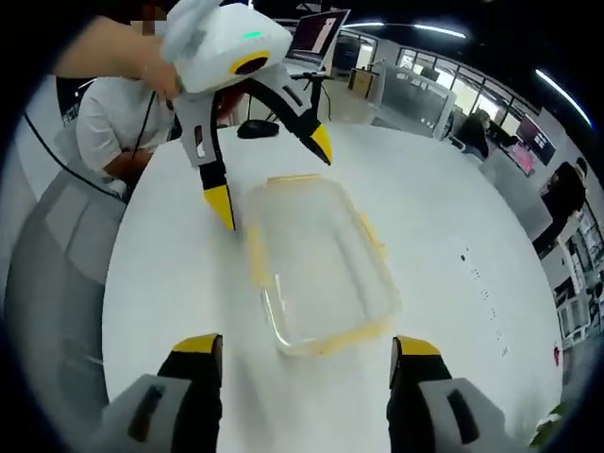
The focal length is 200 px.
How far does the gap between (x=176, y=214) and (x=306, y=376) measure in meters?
0.286

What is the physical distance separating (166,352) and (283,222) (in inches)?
8.85

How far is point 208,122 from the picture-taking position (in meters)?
0.126

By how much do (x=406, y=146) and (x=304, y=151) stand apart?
0.331 m

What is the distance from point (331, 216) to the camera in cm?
28.7

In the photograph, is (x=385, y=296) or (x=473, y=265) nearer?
(x=385, y=296)

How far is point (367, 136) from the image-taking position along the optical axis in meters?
0.481

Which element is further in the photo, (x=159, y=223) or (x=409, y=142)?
(x=409, y=142)

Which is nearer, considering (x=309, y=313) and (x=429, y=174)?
(x=309, y=313)

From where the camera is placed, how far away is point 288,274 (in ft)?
0.753

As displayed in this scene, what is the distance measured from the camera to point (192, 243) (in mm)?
240

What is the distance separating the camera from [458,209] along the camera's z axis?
347mm

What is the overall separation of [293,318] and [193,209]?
21.9 cm

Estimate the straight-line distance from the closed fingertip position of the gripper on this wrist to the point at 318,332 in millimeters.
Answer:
77

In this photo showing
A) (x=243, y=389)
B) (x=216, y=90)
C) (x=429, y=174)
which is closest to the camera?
(x=216, y=90)

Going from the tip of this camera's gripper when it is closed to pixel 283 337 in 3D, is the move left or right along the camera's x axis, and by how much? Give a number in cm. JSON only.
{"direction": "left", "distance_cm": 3.1}

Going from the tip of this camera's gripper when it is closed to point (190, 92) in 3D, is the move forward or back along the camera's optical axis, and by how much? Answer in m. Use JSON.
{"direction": "back", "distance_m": 0.037}

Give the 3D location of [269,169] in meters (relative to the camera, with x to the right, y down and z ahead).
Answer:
(-0.061, -0.130, 0.342)

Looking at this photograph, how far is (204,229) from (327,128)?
0.417 meters

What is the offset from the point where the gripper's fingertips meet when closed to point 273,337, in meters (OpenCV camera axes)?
(-0.042, 0.044, 0.058)

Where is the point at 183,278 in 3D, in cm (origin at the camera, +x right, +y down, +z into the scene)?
(-14.6, 4.7, 21.0)

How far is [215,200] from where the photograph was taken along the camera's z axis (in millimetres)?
159

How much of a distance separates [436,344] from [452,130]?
6.523ft

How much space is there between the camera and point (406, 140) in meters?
0.522

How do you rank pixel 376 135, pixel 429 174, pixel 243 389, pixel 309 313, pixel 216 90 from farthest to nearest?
pixel 376 135
pixel 429 174
pixel 309 313
pixel 243 389
pixel 216 90

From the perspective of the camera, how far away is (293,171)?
0.343 metres

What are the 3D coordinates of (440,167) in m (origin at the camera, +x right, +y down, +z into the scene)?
(0.401, -0.214, 0.452)
